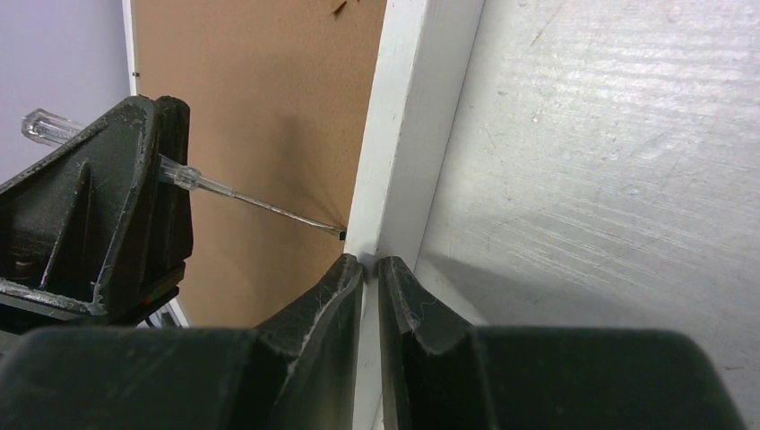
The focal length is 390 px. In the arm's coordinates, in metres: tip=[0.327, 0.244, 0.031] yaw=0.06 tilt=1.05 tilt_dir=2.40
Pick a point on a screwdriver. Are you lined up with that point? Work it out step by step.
Screwdriver: pixel (48, 129)
Going straight down, the gripper lands at: (406, 252)
Error right in the image ≈ -0.097 m
Error up in the image ≈ 0.050 m
Image right, in the arm's axes = (cos(yaw), sin(yaw)) = (cos(0.06), sin(0.06)) = (0.998, 0.060)
Image up, in the arm's axes = (-sin(yaw), cos(yaw)) = (-0.060, 0.998)
Move = error right * image right + error up * image up = -0.097 * (0.998, 0.060) + 0.050 * (-0.060, 0.998) = (-0.100, 0.044) m
Target = tip + move = (0.327, 0.244) + (-0.100, 0.044) = (0.227, 0.288) m
Length of the move = sqrt((-0.100)^2 + 0.044^2) = 0.109 m
Lined up (within 0.02 m)? 0.109 >= 0.02, so no
